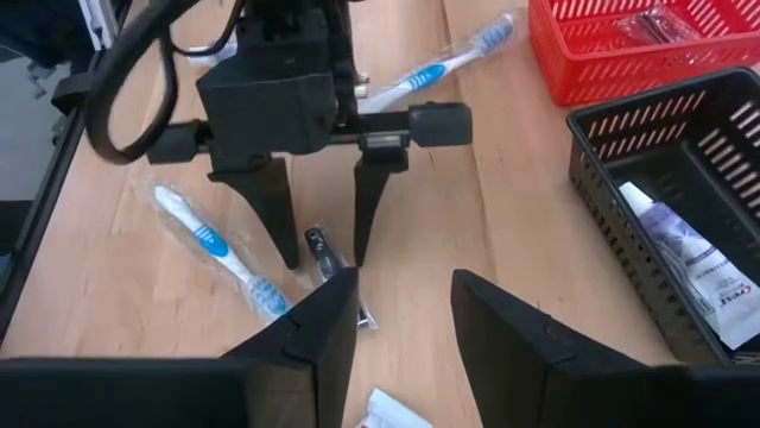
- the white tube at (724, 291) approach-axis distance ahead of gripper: 8 centimeters
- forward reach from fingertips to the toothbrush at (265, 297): 11 centimeters
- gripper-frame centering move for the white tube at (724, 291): 18 centimeters to the right, 5 centimeters down
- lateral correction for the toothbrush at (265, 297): left
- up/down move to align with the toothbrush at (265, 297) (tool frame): 8 centimeters down
